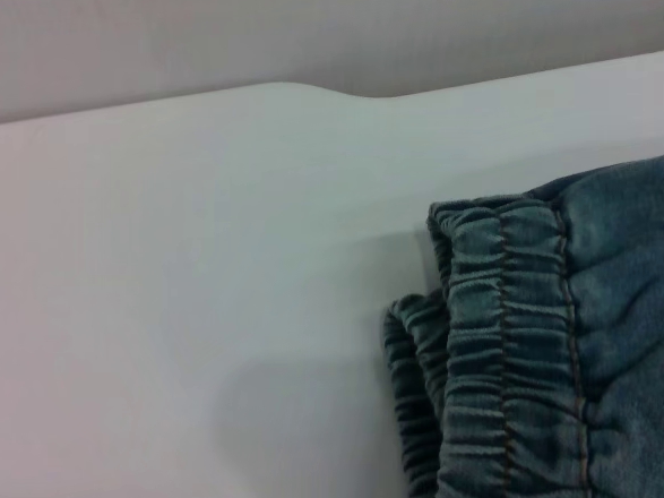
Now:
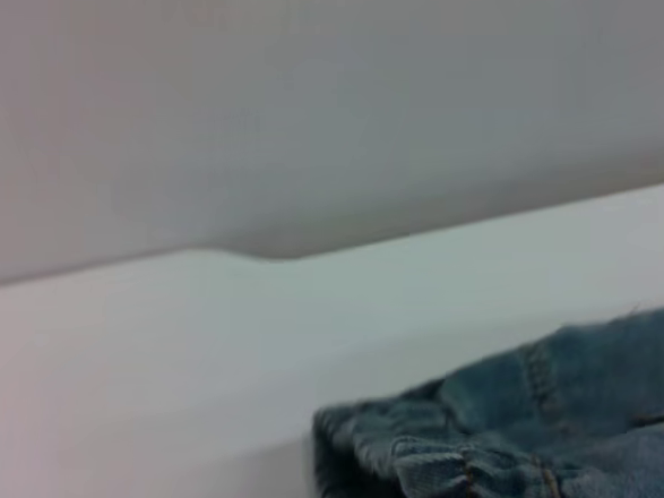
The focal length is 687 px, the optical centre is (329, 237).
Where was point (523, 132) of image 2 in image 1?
out of view
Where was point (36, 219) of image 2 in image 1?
[91, 31]
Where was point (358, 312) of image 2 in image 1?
[458, 157]
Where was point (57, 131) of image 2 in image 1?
out of view
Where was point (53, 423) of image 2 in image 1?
[120, 263]
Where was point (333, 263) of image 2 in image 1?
[428, 100]
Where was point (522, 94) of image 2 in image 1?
out of view
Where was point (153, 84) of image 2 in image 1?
out of view
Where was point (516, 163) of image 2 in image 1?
out of view
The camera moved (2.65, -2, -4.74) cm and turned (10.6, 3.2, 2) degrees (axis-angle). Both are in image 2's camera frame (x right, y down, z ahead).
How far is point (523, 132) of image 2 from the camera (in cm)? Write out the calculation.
In image 1: out of view, so can't triangulate
Depth by eye: about 42.2 cm
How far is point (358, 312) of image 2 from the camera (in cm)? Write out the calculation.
In image 1: (458, 157)
Lens distortion: small
Without the rotation = (458, 157) rotated by (-10.6, -3.2, -2) degrees = (417, 281)
Parallax in x = 417 - 358 = 59 px
Pixels from centre = 417 - 329 = 88 px
Depth = (focal length * move right - pixels from centre * move ahead) / parallax = (687 * 2.65 - 88 * (-4.74)) / 59 = (1820.55 - (-417.12)) / 59 = 2237.67 / 59 = 37.9 cm
